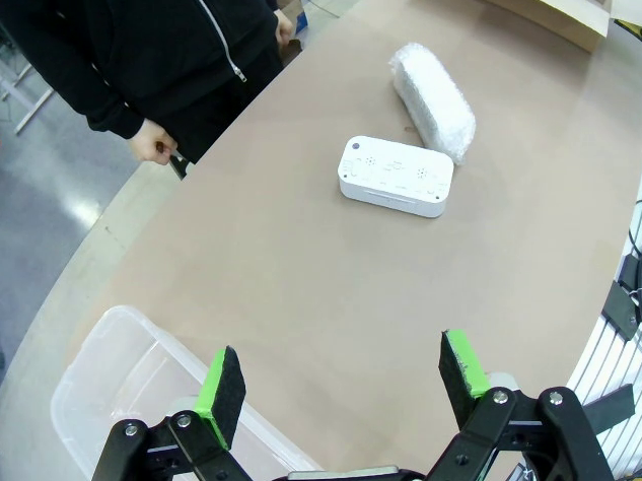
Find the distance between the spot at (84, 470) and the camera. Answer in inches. That's 11.9 in.
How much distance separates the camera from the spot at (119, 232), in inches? Depth: 60.7 in.
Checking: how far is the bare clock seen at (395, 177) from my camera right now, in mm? Looks like 425 mm.
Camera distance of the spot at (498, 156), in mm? About 462 mm from the camera.
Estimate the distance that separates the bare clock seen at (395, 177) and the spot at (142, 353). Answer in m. About 0.392 m, straight-line.
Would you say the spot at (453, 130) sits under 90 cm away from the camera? Yes.
